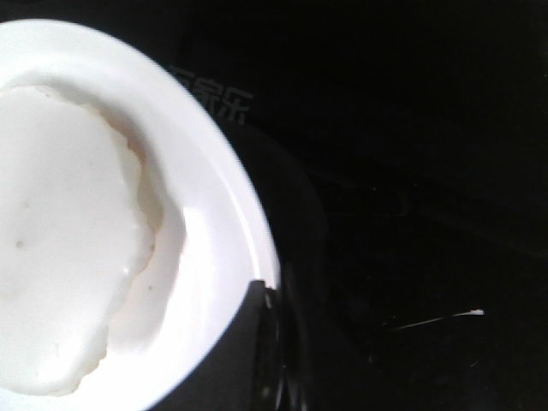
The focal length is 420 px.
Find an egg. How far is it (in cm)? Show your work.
Location: (77, 235)
Edges: (77, 104), (77, 386)
Size in the image = 386 − 104 = 282 px
Physical size ≈ 9.2 cm
Distance = focal length × physical size ÷ size in the image = 420 × 9.2 ÷ 282 = 13.7 cm
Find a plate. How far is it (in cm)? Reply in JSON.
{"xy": [214, 240], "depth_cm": 12.8}
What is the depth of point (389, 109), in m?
0.181
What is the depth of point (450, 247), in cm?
17.4
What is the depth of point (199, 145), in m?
0.123
